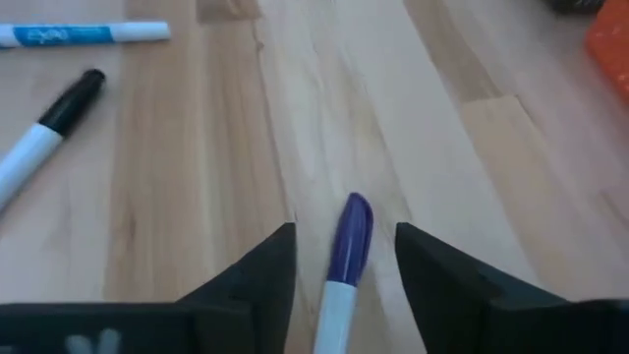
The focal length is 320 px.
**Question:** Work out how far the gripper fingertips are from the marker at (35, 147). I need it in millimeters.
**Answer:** 143

